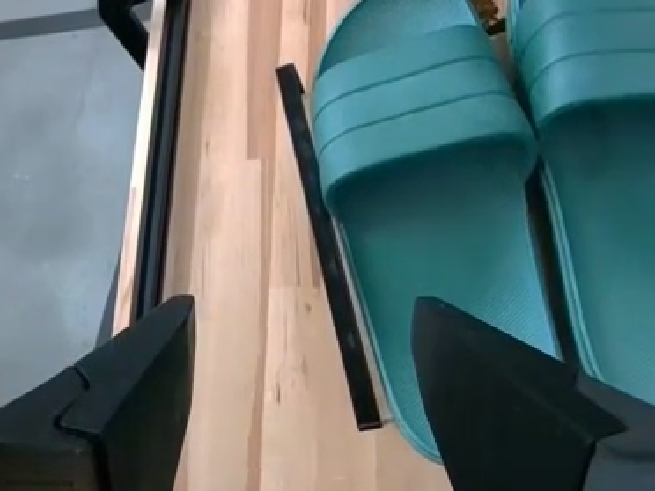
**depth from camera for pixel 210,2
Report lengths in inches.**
22in.

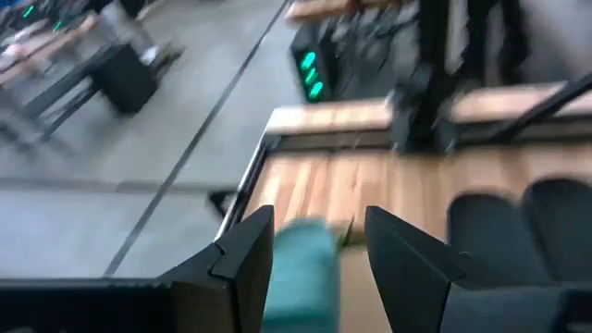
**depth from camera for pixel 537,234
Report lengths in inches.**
11in.

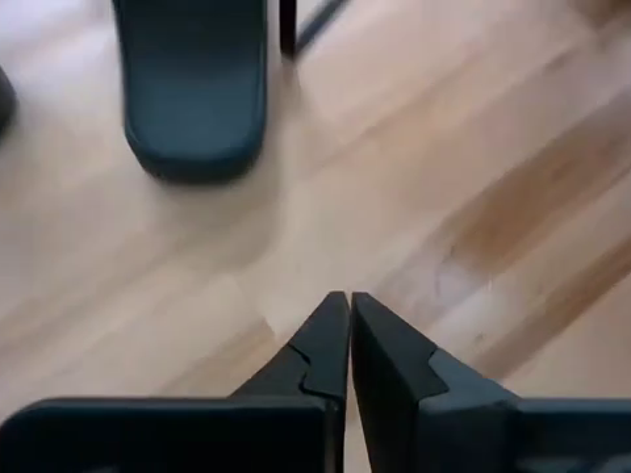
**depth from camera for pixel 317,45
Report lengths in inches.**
11in.

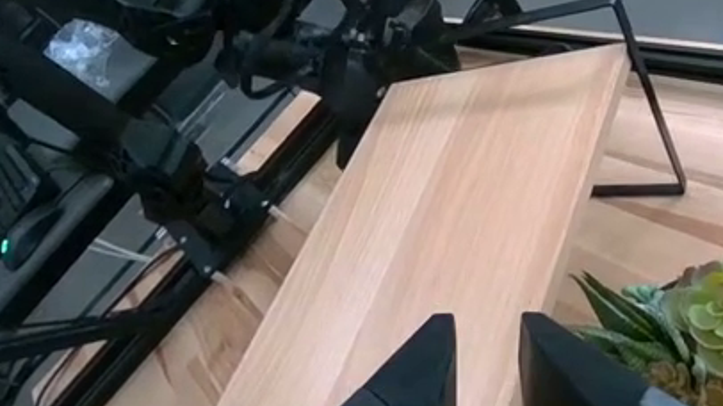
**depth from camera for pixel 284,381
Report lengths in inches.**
14in.

